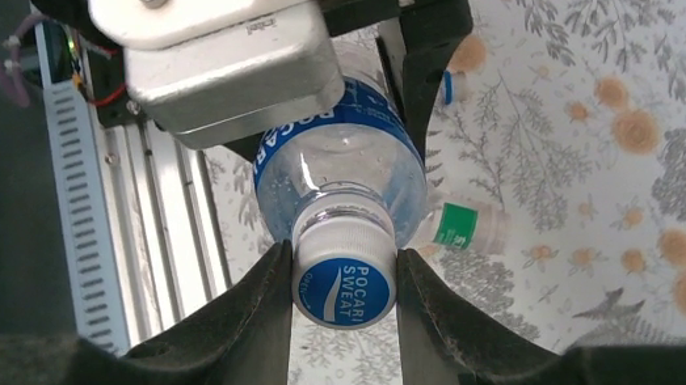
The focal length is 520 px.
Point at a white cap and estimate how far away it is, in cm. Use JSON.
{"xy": [345, 252], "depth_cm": 13.6}
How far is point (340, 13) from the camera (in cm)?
10.5
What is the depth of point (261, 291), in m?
0.10
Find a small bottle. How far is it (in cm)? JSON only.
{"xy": [340, 176], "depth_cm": 16.8}
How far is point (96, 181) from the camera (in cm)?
46.2
